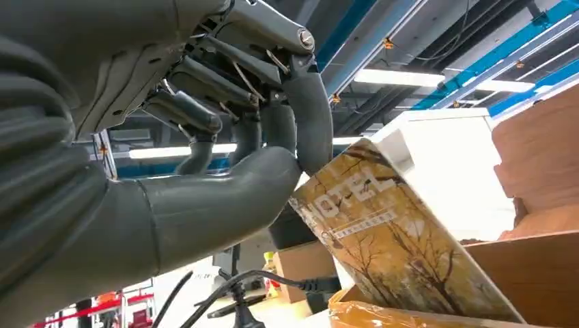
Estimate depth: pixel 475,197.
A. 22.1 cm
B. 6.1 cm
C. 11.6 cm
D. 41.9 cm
D. 41.9 cm

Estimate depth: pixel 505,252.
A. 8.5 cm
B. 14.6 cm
A. 8.5 cm

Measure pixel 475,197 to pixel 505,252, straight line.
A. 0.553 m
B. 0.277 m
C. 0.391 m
C. 0.391 m

